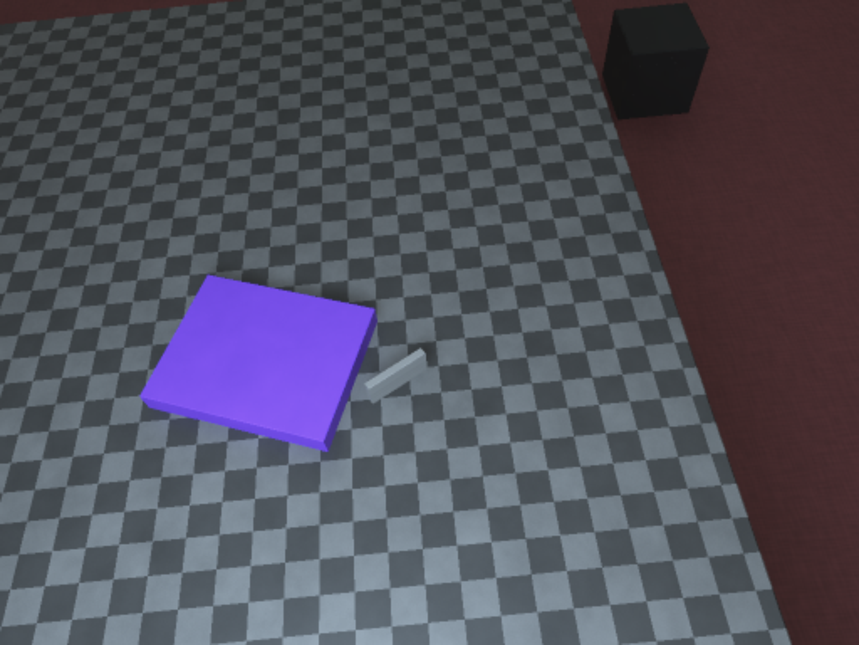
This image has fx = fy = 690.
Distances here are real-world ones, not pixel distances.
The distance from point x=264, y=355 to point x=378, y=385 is 131 millimetres.
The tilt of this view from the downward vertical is 34°.
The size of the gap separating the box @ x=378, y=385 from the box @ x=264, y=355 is 21 millimetres.
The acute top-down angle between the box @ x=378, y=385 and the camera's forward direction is 60°.
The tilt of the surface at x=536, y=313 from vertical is 90°.
